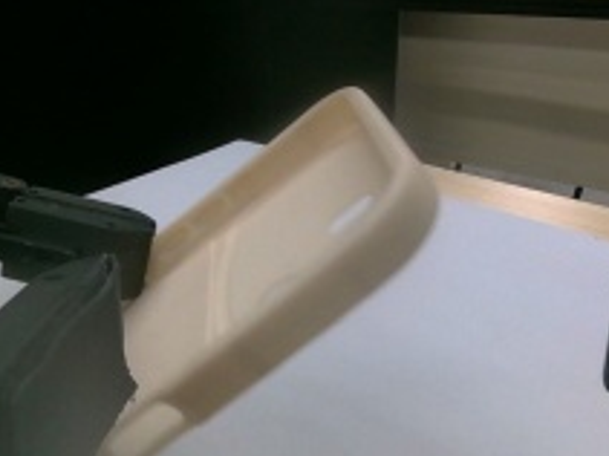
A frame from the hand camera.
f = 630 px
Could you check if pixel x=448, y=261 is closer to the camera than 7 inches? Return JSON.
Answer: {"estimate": false}
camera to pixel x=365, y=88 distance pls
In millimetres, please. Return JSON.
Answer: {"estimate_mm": 1465}
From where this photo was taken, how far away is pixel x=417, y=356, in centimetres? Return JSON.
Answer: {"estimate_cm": 33.4}
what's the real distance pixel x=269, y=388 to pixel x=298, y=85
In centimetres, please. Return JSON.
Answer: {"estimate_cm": 135.8}
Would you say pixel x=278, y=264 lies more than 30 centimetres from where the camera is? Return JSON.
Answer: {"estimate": false}
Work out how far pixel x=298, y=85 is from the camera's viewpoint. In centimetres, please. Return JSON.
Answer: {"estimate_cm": 160.4}
